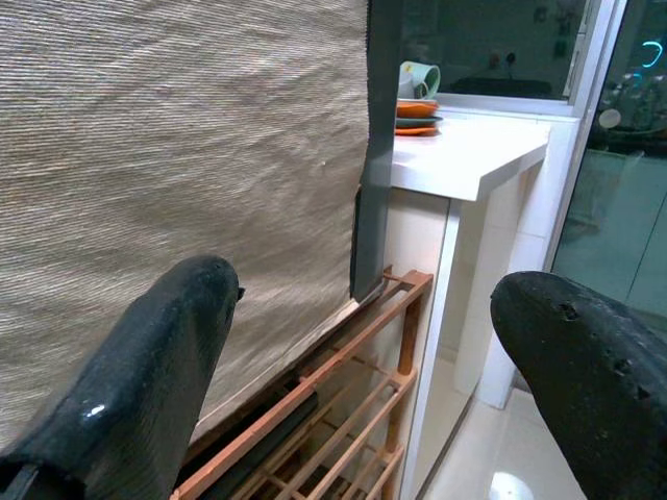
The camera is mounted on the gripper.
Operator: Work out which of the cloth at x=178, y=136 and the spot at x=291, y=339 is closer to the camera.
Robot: The cloth at x=178, y=136
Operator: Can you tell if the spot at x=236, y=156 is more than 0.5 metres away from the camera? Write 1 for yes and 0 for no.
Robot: 0
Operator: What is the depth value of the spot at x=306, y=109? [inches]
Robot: Approximately 12.2 inches
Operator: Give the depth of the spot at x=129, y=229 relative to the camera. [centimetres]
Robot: Approximately 22.1 centimetres
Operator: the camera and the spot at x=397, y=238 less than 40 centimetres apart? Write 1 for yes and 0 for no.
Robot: 0
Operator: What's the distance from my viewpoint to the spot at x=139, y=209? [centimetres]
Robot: Approximately 22.2 centimetres
